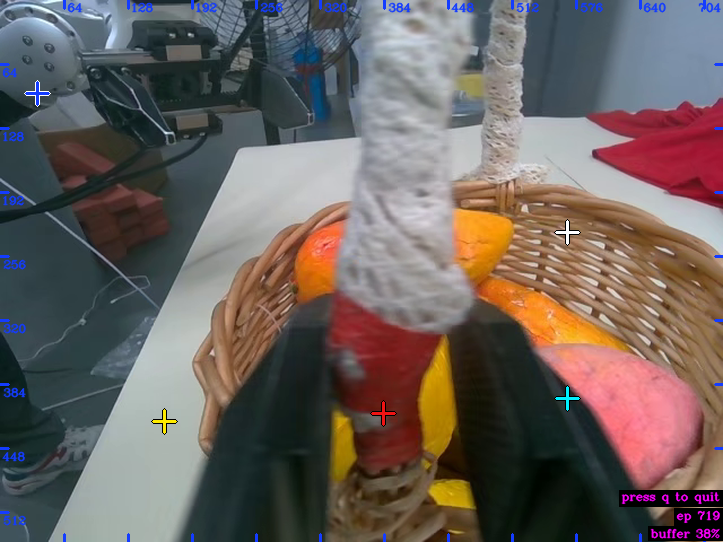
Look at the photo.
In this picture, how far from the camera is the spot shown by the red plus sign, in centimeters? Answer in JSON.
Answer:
{"value_cm": 7.5}
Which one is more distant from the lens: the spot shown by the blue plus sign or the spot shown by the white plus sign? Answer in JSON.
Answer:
{"value": "spot shown by the blue plus sign"}
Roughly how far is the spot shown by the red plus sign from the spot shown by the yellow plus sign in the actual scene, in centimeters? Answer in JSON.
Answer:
{"value_cm": 20.7}
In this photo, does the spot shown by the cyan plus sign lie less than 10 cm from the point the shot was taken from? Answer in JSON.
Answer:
{"value": true}
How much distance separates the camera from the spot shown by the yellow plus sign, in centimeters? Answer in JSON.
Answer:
{"value_cm": 24.1}
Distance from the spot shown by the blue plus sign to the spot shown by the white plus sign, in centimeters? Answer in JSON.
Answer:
{"value_cm": 31.6}
